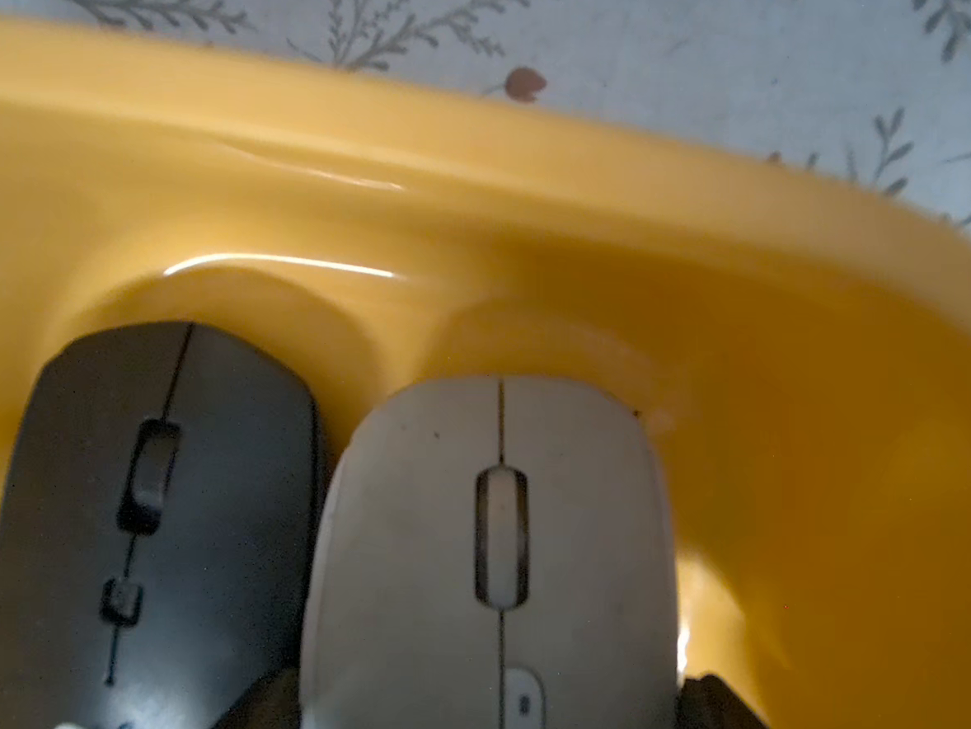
<question>If this photo were flipped top to bottom, would the black mouse at x=164, y=495 appear to the left or right of the white mouse at x=488, y=667?</question>
<answer>left</answer>
<question>To close the gap between the white mouse at x=488, y=667 and the black mouse at x=164, y=495 by moving only the black mouse at x=164, y=495, which way should the arm slide it in the image, right or left?</question>
<answer>right</answer>
<question>Cropping away the lower part of the picture bit by bit, which of the black mouse at x=164, y=495 or the white mouse at x=488, y=667 is the last to remain?</question>
<answer>the black mouse</answer>
<question>Sweeping a ruler's edge bottom-to-top across the picture, which object does it meet first, the black mouse at x=164, y=495 or the white mouse at x=488, y=667?</question>
<answer>the white mouse</answer>
